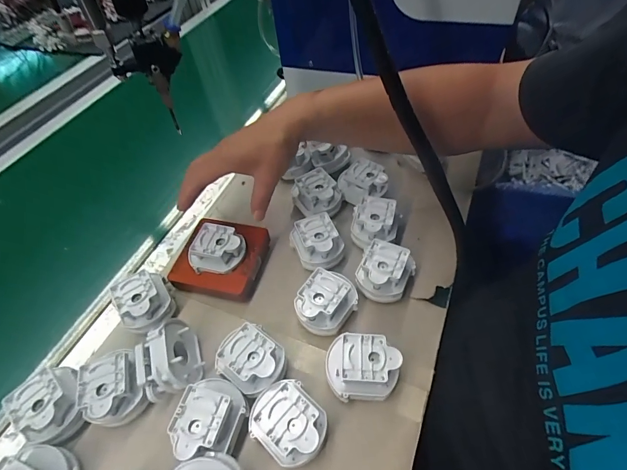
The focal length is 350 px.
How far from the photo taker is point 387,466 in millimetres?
323

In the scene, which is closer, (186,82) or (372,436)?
(372,436)

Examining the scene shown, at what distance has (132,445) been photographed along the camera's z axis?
0.34 meters

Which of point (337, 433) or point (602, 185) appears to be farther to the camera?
point (337, 433)

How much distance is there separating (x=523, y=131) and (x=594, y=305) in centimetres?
20.9

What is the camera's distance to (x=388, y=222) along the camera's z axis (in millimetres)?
431

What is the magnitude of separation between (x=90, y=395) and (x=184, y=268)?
0.16m

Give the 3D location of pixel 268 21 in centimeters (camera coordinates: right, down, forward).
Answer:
(-7.1, -33.3, 54.9)

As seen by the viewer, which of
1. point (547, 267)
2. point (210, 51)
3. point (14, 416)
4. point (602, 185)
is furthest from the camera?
point (210, 51)

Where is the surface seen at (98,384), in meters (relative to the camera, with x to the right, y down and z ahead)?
(-0.205, 0.142, 0.335)

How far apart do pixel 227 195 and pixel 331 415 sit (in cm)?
33.5

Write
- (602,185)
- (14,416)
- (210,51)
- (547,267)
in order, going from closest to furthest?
(602,185) → (547,267) → (14,416) → (210,51)

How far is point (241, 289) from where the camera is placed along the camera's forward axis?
1.344ft

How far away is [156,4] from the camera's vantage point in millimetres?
1002

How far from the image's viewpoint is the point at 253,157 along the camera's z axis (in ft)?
1.22

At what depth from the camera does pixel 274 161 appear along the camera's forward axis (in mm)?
375

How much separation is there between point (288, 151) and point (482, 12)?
1.951 ft

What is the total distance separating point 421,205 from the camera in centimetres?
51.7

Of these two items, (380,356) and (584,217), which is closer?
(584,217)

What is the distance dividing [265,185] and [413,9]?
0.42 m

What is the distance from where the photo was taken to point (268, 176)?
0.39m

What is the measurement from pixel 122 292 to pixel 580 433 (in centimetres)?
42.0

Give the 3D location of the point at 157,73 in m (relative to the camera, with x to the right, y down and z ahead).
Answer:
(-0.134, -0.138, 0.301)
